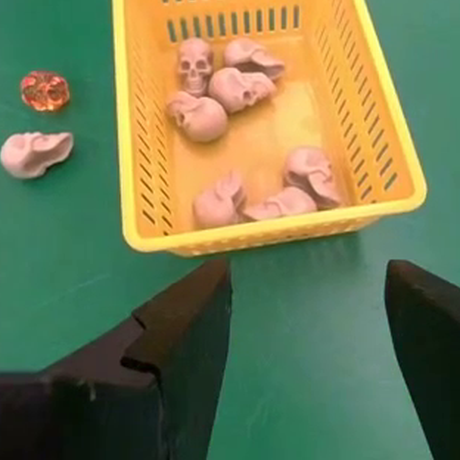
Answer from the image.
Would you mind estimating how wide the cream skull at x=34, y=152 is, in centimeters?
About 2 centimeters, judging by the image.
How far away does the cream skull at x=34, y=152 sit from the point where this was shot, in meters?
About 0.23 meters from the camera.
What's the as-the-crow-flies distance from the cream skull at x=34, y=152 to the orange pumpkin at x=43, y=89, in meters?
Around 0.04 meters, point to point.
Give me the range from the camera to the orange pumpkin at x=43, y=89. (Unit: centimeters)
Estimated at 25 centimeters.
